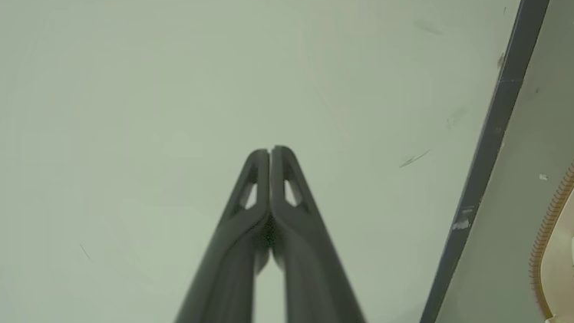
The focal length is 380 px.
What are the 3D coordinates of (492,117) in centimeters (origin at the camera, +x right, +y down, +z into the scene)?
(36.4, -7.8, 70.1)

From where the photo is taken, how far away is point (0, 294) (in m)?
0.737

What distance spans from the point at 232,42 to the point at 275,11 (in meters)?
0.074

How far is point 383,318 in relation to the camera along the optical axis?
3.627ft

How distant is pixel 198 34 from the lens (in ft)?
1.686

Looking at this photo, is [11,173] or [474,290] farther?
[474,290]

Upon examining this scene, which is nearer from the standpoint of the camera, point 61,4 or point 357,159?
point 61,4

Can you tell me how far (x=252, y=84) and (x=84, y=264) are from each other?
0.510 metres

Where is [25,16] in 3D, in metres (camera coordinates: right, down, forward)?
(-0.334, -0.186, 0.444)

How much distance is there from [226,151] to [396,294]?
25.86 inches

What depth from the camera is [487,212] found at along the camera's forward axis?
2.677ft

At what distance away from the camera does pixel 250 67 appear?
22.02 inches

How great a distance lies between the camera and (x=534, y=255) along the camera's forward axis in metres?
0.472

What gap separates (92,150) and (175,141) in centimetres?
13.3

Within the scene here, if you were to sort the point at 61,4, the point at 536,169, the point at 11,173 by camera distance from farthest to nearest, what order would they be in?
the point at 536,169 > the point at 11,173 > the point at 61,4

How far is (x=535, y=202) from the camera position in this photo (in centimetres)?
67.7

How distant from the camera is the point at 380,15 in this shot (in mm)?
546

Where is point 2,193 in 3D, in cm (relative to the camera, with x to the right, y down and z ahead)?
(-47.8, 5.6, 59.2)

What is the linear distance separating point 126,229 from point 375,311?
71.7cm

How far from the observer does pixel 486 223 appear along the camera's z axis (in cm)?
82.0

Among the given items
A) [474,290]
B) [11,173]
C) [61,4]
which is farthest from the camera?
[474,290]

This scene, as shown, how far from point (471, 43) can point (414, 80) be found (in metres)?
0.097
